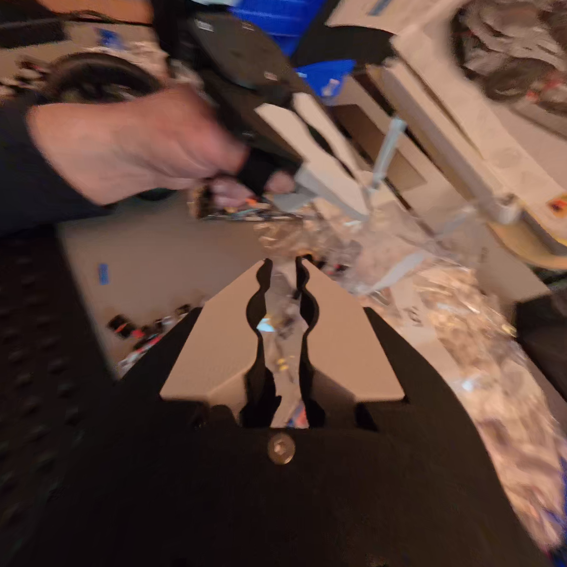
[INFO] shallower of point 153,50 and point 37,128: point 37,128
[INFO] depth reading for point 558,221 (cm): 19.1
[INFO] point 519,326 z distance from camera (cm): 38.3
[INFO] camera-to-point 264,234 distance (cm): 34.0
[INFO] distance point 558,221 to point 153,50 (cm): 62.8
[INFO] point 271,168 camera distance (cm): 15.8
